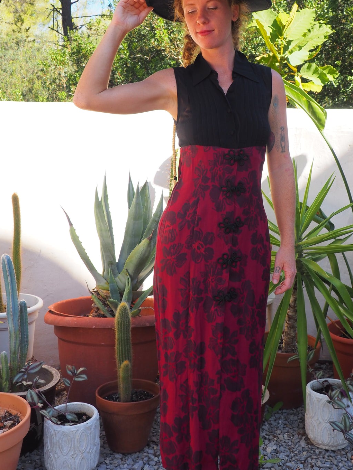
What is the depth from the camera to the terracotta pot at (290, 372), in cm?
275.4
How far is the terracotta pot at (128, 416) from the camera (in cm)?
234.4
